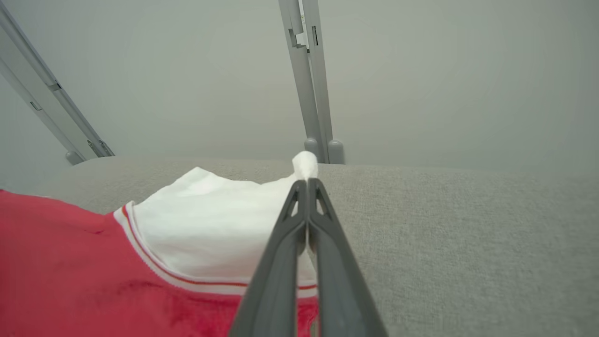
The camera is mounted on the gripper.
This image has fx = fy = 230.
Compared with the point at (486, 51), is the point at (489, 147) closer to the camera? Yes or no?
Answer: No.
Who is nearer to the camera, the point at (492, 298) or the point at (204, 131)?
Answer: The point at (492, 298) is closer.
What's the camera depth reading for the point at (478, 271)?
Answer: It's about 169 millimeters away.
Determine the distance from the point at (486, 51) to the point at (552, 155).
Answer: ~263 millimeters
How much distance separates the camera from the point at (136, 157)?
Answer: Its depth is about 461 millimeters.
Give the 3D distance separating the point at (136, 157) and the point at (478, 271).
Answer: Roughly 557 millimeters.
